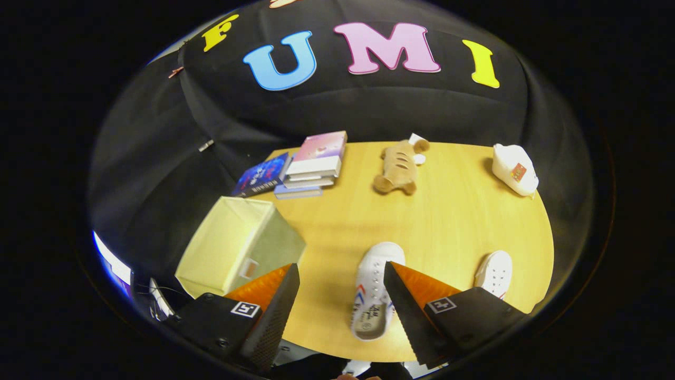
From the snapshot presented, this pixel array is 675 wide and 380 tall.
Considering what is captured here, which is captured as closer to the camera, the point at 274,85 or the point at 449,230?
the point at 449,230

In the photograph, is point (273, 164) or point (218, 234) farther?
point (273, 164)

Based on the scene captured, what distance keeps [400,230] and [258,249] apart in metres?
0.305

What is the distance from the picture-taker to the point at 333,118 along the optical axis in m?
0.686

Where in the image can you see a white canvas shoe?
(373, 287)

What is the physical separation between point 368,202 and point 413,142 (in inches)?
11.18

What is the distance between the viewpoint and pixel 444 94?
18.53 inches

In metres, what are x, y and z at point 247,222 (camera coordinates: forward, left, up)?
(0.434, 0.269, -0.083)

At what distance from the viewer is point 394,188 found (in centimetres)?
44.6

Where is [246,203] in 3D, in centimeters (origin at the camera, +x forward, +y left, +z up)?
(34.3, 21.3, -1.7)

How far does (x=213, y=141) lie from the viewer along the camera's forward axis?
82.8 centimetres

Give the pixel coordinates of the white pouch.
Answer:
(513, 169)

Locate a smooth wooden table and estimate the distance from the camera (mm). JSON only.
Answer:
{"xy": [448, 221], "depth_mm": 356}

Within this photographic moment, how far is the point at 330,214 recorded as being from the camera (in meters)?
0.471

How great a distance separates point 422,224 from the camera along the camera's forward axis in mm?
374

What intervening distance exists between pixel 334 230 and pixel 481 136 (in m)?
0.790

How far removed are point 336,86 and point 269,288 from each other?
0.733 metres

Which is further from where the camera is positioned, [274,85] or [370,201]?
[274,85]

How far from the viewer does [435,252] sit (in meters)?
0.314

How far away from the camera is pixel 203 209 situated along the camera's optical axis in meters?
0.813
